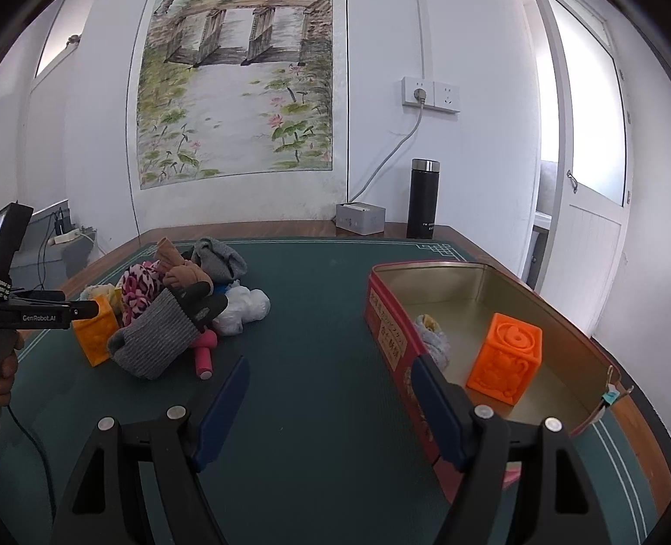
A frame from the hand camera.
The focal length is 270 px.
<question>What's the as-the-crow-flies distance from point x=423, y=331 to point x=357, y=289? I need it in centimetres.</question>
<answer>About 16.4 centimetres apart.</answer>
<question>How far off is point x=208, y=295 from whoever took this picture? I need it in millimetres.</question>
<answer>It's 223 millimetres away.</answer>
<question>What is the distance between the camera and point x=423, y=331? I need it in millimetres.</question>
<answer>I'd say 211 millimetres.</answer>
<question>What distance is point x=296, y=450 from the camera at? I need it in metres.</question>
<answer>Point x=296, y=450 sits about 0.150 metres away.</answer>
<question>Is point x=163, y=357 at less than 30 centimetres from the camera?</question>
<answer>yes</answer>
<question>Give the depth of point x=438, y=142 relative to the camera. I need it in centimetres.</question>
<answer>Close to 67.2 centimetres.</answer>
